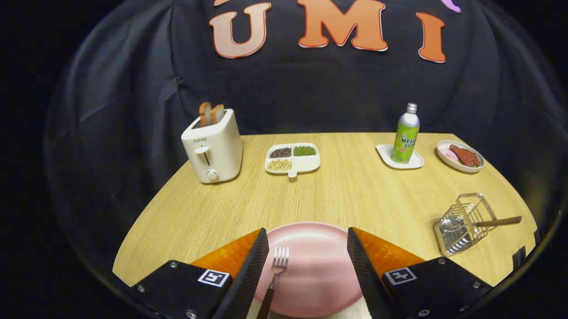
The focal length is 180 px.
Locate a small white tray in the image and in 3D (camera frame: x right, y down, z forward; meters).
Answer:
(412, 163), at (0.385, 0.015, 0.452)

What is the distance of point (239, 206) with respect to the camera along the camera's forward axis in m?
0.407

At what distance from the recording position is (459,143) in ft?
1.466

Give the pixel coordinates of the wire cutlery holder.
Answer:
[462, 225]

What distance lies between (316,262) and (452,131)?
3.130 feet

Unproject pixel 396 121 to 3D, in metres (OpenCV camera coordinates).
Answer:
(0.492, -0.197, 0.680)

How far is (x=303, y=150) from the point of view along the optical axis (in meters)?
0.583

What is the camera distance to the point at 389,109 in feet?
2.158

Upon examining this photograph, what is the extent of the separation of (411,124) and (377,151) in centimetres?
17.7

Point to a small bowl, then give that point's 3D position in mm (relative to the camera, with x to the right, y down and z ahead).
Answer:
(460,156), at (576, -10, 389)

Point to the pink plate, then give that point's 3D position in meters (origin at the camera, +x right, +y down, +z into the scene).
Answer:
[320,266], at (0.053, 0.203, 0.246)

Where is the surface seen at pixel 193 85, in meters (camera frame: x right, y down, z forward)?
(-0.467, -0.418, 0.768)

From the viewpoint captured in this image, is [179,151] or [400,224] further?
[179,151]

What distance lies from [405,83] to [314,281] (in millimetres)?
817

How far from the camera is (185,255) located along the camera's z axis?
0.284m

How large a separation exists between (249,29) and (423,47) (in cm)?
73.2

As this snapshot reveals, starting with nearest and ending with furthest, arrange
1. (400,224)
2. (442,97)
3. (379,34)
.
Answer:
(400,224), (379,34), (442,97)

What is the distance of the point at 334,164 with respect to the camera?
51.6cm

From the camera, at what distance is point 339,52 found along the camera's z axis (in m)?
0.563

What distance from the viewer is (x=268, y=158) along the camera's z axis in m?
0.557

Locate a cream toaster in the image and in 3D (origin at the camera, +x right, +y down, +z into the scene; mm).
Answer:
(212, 147), at (-176, -33, 423)

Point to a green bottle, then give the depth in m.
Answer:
(406, 135), 0.410 m

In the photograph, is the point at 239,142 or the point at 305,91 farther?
the point at 305,91
